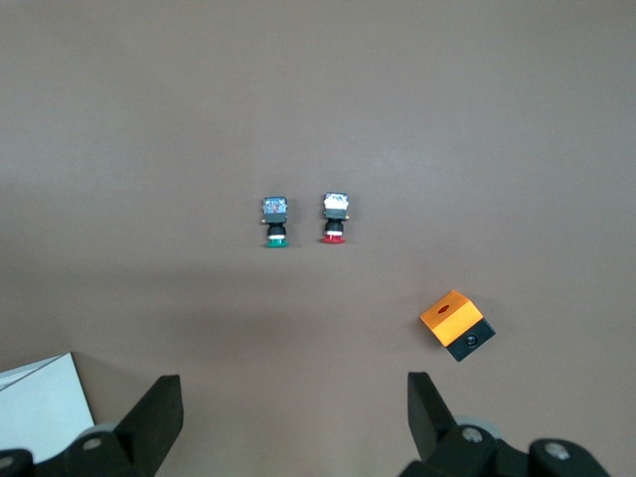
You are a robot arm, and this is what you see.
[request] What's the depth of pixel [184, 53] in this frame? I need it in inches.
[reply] 23.7 inches.
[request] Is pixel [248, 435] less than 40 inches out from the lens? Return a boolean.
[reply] True
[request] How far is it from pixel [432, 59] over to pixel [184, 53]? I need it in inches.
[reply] 15.4 inches.
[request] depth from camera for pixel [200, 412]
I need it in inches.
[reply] 25.9 inches.
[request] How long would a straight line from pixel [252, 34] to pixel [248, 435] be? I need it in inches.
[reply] 26.1 inches.
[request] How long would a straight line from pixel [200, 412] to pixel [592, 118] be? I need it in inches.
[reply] 31.7 inches.
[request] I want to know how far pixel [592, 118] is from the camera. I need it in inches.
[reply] 23.7 inches.
